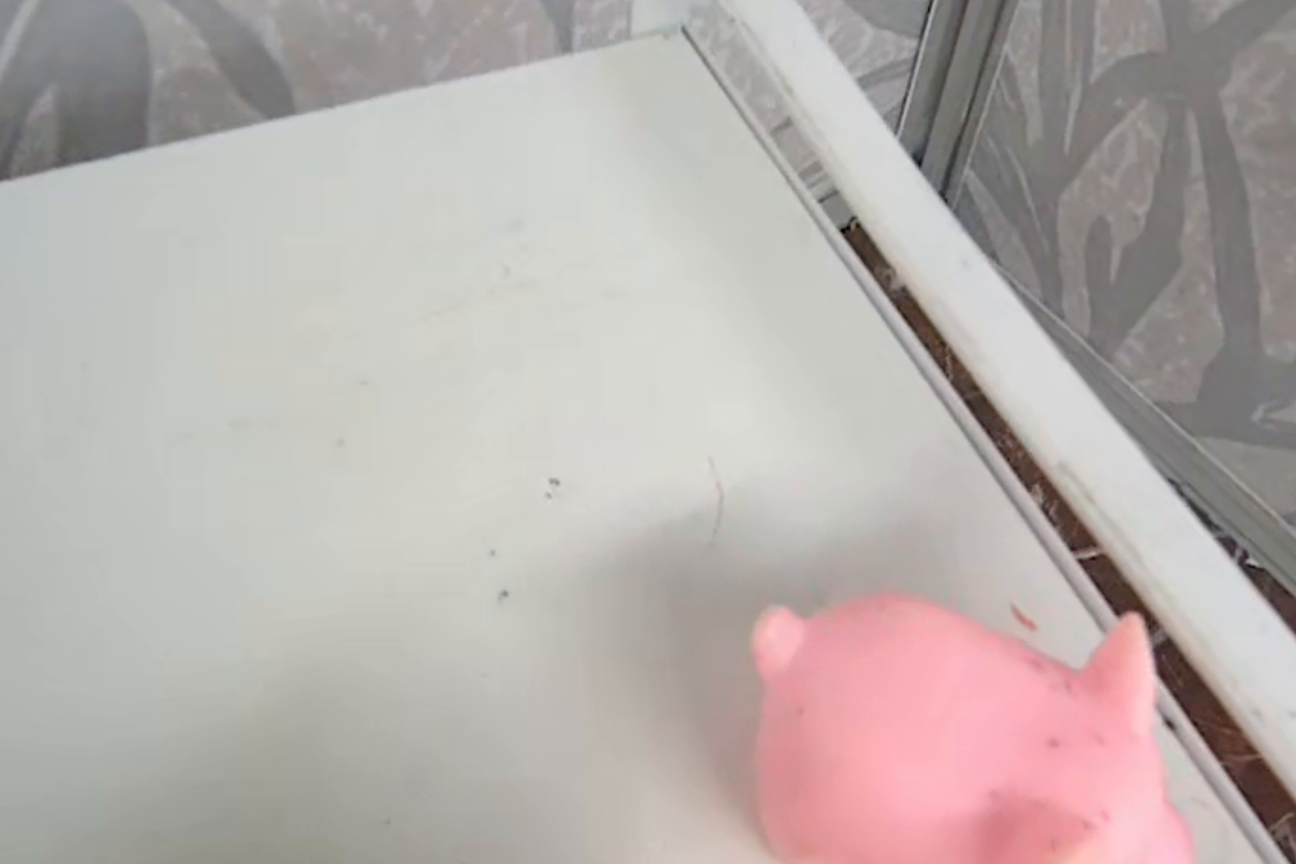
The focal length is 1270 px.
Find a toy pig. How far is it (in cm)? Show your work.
Pixel: (953, 763)
Edge pixels: (756, 774), (1174, 809)
Size in pixels = √((1174 − 756)² + (809 − 774)²) = 419 px
Real size ≈ 4.0 cm
Depth = focal length × real size ÷ size in pixels = 1270 × 4.0 ÷ 419 = 12.1 cm
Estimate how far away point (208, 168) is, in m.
0.19
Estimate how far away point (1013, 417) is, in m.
0.15
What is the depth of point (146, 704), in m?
0.14
